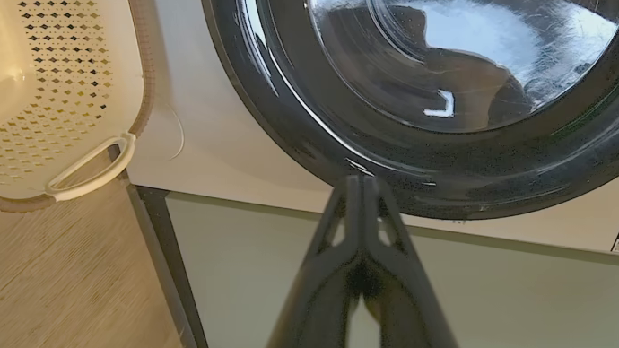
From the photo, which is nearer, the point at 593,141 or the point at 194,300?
the point at 593,141

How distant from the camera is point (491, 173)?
1.453ft

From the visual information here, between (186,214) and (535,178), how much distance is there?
0.488 meters

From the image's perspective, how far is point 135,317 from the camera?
2.621 ft

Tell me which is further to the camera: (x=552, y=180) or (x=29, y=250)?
(x=29, y=250)

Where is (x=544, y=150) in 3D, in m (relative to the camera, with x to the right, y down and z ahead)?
(0.236, -0.022, 0.415)

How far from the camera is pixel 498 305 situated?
58.4 centimetres

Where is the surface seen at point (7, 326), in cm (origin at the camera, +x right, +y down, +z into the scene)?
(-34.9, 17.7, 55.9)

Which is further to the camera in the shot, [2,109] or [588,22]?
[2,109]

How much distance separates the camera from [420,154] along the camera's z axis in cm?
46.6

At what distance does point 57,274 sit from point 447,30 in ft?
1.884

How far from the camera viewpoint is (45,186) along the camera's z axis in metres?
0.408

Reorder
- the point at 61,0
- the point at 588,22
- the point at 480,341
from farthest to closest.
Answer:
the point at 480,341 > the point at 61,0 > the point at 588,22

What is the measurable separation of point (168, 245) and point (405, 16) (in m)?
0.561

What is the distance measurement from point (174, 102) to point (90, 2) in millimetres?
147

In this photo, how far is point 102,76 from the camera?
50.2 cm

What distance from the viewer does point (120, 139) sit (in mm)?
478

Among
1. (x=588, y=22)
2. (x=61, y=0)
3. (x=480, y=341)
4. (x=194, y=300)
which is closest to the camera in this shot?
(x=588, y=22)

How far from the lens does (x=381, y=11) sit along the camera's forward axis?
0.425 meters

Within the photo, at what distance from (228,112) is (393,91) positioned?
0.681 feet

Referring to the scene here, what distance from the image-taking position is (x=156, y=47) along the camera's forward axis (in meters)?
0.526

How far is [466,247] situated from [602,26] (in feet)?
0.989

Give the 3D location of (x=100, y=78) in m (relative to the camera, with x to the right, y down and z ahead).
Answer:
(-0.231, -0.106, 0.503)
